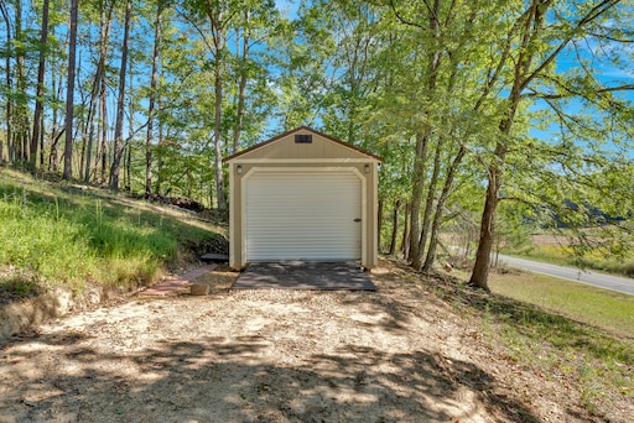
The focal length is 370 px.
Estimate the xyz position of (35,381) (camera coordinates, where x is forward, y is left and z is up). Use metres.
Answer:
(2.42, 1.94, -1.17)

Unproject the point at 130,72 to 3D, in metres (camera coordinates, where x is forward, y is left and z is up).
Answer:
(16.09, 8.24, 6.13)

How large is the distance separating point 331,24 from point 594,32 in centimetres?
979

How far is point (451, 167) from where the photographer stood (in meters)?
10.4

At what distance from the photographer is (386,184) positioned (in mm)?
14024

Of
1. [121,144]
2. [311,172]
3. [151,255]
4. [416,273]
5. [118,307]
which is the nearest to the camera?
[118,307]

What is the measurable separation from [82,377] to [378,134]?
8243 millimetres

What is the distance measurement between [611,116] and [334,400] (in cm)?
905

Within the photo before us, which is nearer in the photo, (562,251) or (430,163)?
(562,251)

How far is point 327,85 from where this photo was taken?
647 inches

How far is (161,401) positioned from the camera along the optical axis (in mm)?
2366

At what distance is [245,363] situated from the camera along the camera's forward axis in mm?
3082

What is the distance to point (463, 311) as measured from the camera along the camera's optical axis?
6213mm

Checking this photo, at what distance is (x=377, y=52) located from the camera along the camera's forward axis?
15.7 meters

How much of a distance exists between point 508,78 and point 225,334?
9.70m

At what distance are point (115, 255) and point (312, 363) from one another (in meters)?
3.74

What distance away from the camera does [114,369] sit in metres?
2.74

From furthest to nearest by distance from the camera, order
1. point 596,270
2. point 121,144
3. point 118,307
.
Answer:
point 596,270
point 121,144
point 118,307

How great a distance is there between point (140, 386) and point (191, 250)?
19.4ft

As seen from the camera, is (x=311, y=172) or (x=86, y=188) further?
(x=86, y=188)

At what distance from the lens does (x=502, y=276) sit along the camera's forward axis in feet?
84.0

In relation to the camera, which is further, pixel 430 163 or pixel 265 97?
pixel 265 97

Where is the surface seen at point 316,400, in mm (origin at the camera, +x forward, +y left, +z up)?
(2595, 7, -1359)
